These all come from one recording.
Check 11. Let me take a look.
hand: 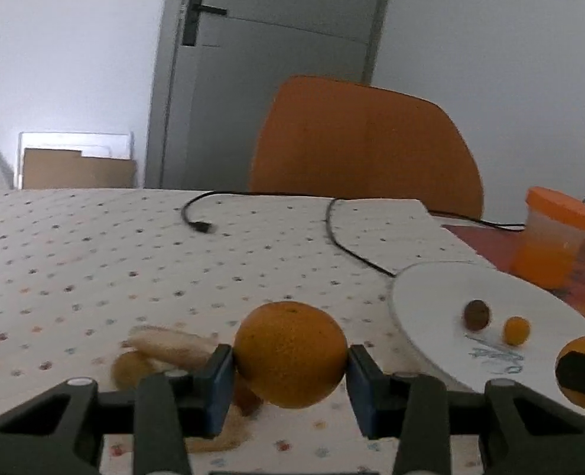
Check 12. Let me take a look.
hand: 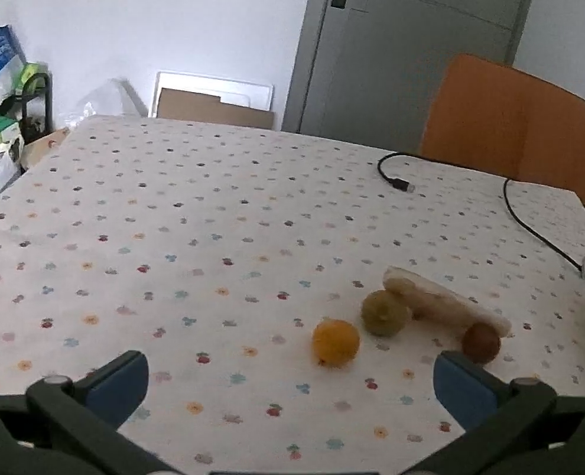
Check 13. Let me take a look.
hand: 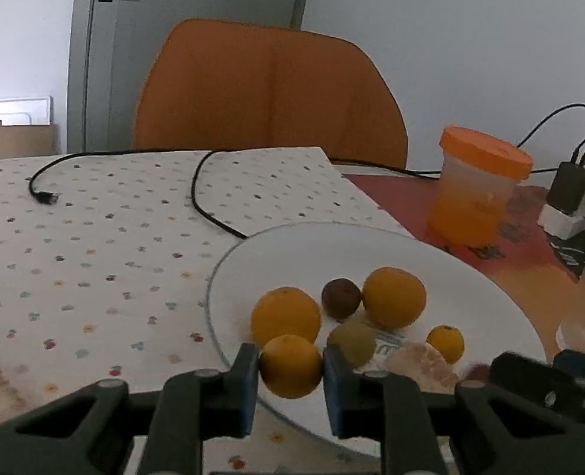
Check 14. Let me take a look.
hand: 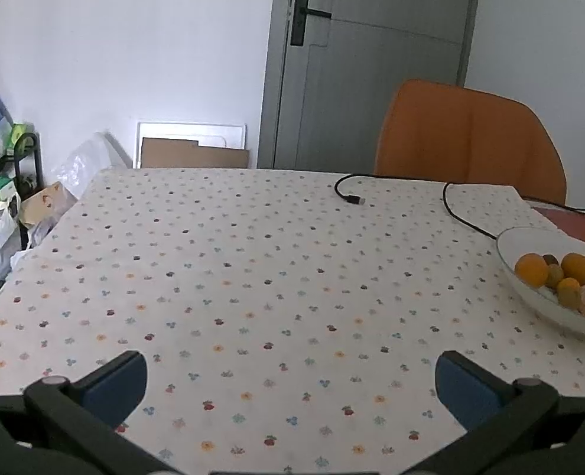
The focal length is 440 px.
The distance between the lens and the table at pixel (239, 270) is 412 mm.
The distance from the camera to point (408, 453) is 240 mm.
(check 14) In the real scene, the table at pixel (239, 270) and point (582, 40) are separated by 1326 mm, point to point.
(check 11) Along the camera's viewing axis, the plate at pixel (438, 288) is 371 mm out.
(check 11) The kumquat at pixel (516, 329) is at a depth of 334 mm.
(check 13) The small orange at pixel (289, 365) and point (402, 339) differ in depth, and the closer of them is the small orange at pixel (289, 365).
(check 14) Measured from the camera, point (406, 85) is 870 mm away.
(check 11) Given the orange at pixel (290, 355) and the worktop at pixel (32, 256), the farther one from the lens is the worktop.
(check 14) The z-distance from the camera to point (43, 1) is 1439 mm.
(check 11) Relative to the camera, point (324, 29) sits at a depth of 1644 mm.
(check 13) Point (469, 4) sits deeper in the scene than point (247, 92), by 200 mm.
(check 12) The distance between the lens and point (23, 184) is 326 mm.
